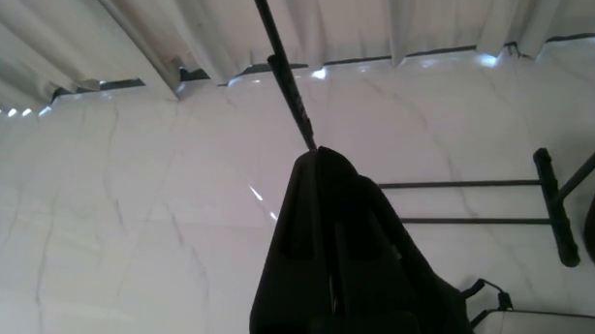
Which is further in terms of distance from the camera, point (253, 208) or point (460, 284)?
point (253, 208)

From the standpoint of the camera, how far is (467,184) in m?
1.159

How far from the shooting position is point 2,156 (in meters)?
2.063

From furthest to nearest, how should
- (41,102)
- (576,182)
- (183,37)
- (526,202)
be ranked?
(41,102), (183,37), (526,202), (576,182)

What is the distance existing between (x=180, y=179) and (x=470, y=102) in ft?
4.484

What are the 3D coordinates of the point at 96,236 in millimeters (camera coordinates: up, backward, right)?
(-341, -1502, -979)

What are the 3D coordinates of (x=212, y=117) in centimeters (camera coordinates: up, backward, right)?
(26.8, -170.6, -46.0)

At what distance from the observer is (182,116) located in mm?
1775

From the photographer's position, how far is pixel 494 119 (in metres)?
1.266

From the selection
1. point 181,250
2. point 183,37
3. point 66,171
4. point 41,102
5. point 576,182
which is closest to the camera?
point 576,182

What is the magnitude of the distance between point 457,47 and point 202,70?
4.491 feet

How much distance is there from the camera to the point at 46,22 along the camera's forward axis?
5.388 ft

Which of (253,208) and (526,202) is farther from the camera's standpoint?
(253,208)

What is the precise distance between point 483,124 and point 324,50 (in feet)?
2.639

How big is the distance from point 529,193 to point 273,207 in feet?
3.052

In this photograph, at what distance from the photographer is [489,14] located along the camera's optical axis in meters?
1.285

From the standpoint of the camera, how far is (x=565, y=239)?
3.153ft

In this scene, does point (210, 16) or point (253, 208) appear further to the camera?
point (210, 16)

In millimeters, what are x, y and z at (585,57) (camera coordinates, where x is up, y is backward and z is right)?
(445, -1292, 1170)

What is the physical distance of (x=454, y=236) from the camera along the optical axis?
108.1 cm

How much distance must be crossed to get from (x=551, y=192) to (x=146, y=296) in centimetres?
154.5

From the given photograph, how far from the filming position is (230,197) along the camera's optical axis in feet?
4.639

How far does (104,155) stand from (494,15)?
2051mm
